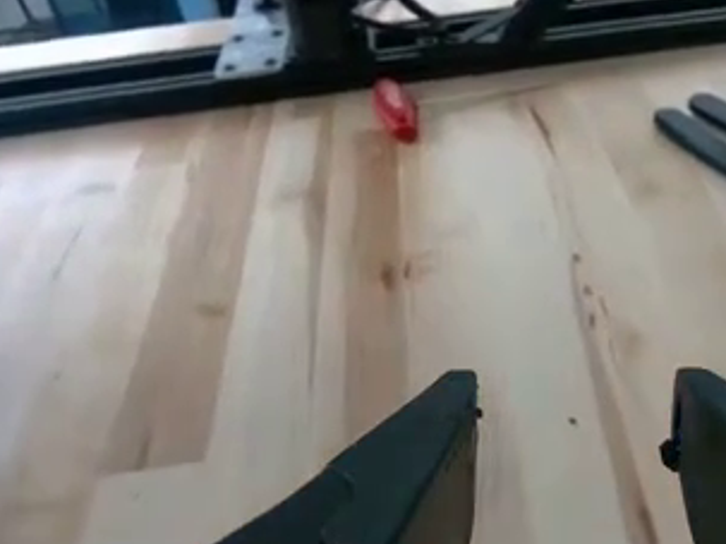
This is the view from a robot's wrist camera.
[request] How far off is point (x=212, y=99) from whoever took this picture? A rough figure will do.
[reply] It's about 59 cm away.
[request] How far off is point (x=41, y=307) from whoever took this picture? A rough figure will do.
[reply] It's about 45 cm away.
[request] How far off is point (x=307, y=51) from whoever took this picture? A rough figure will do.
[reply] It's about 58 cm away.
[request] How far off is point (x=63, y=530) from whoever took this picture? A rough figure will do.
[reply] It's about 33 cm away.
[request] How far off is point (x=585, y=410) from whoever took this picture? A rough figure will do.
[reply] It's about 32 cm away.
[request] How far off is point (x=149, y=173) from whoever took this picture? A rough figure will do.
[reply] It's about 54 cm away.
